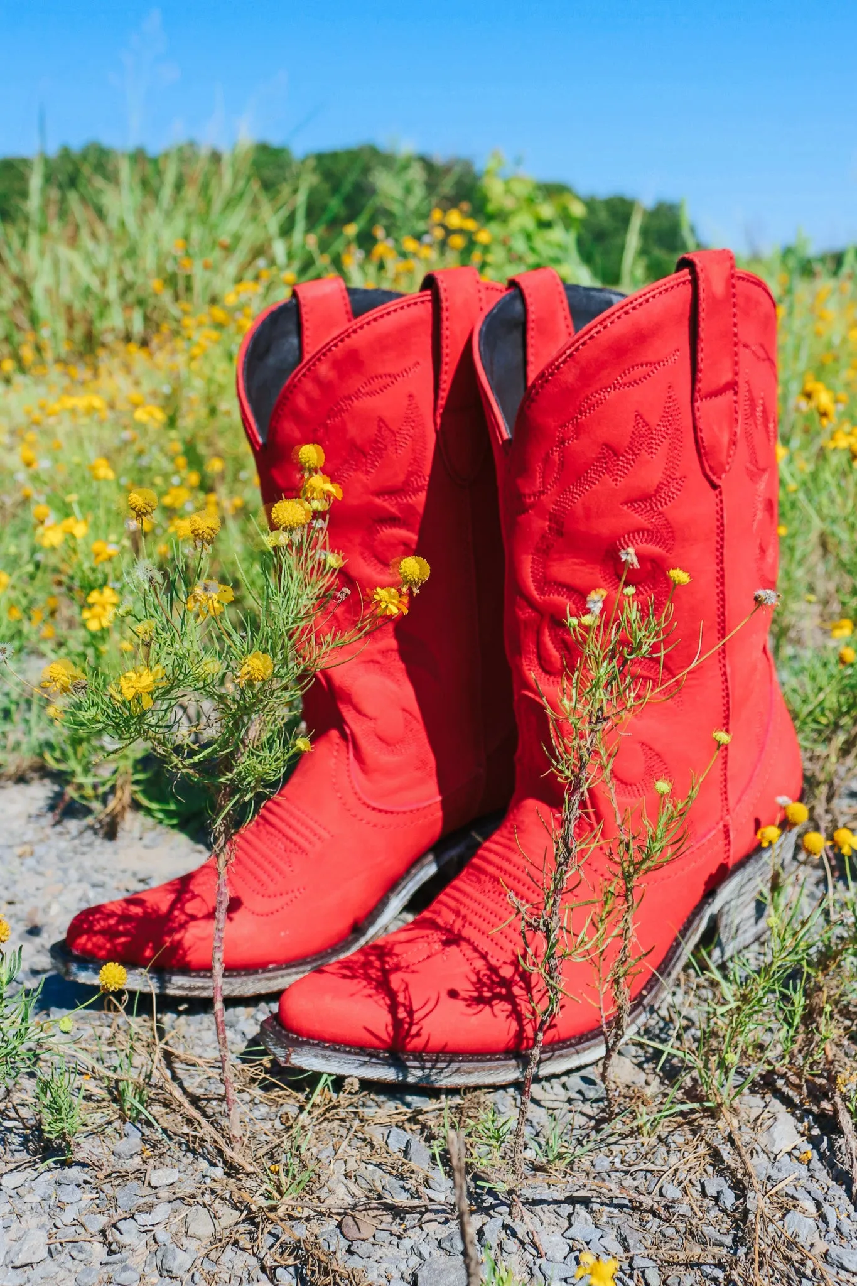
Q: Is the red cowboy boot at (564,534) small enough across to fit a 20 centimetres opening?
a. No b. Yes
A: b. Yes
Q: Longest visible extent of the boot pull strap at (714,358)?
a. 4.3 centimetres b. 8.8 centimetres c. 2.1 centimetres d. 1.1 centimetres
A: b. 8.8 centimetres
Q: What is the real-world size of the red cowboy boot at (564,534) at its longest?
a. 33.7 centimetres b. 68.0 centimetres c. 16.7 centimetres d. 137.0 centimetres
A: a. 33.7 centimetres
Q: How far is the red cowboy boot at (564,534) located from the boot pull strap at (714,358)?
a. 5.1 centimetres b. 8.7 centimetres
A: b. 8.7 centimetres
